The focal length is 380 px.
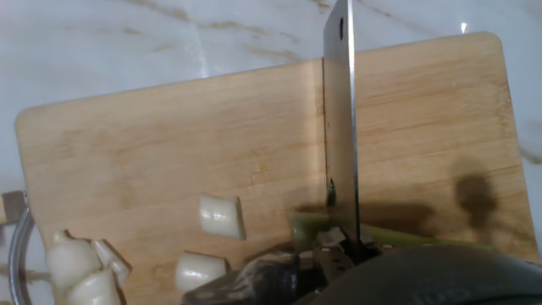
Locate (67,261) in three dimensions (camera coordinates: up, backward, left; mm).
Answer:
(-65, -236, 128)

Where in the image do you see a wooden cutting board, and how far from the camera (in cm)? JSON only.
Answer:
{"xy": [152, 144], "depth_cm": 25.6}

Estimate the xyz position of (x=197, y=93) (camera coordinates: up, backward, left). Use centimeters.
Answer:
(4.1, -25.7, 5.3)

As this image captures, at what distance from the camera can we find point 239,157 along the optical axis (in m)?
0.26

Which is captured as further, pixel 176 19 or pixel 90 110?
pixel 176 19

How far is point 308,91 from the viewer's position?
0.858 ft

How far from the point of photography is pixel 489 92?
0.882 ft

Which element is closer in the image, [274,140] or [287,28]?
[274,140]

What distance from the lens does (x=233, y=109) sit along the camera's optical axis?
0.26m

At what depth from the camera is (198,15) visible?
0.28 meters

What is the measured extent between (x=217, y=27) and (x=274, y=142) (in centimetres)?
9.5

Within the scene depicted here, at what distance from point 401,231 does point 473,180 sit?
6.2cm

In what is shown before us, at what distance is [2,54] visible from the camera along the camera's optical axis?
0.885ft

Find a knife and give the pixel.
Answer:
[340,119]

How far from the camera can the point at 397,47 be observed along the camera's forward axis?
0.27 metres

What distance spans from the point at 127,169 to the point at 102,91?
0.06 meters

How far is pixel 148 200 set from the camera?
0.26 meters

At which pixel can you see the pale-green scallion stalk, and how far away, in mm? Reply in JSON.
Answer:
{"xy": [310, 226], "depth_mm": 255}

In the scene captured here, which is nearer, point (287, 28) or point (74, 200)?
point (74, 200)

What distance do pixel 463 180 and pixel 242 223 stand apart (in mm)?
156
